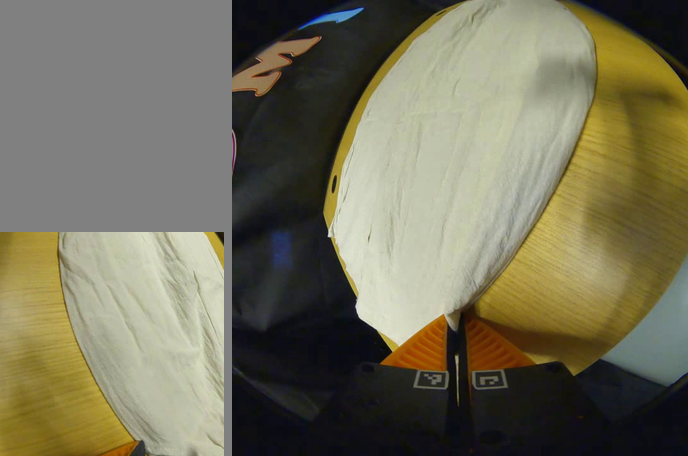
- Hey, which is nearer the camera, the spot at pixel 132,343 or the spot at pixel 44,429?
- The spot at pixel 44,429
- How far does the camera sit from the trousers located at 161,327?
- 180 mm
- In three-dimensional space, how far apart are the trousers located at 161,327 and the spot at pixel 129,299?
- 45 mm
